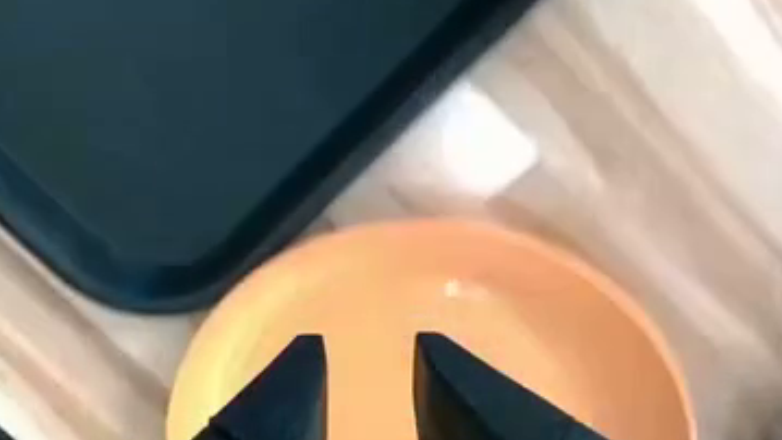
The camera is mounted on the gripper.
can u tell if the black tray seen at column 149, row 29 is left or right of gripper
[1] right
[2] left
[2] left
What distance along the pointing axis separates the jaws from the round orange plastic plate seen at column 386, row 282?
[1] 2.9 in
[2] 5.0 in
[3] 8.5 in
[3] 8.5 in
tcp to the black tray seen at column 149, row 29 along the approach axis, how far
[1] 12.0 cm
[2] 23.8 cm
[2] 23.8 cm
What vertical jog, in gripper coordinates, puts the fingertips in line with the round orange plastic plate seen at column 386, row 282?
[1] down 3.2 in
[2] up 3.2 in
[1] down 3.2 in
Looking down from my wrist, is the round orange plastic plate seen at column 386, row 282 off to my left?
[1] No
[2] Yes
[1] No
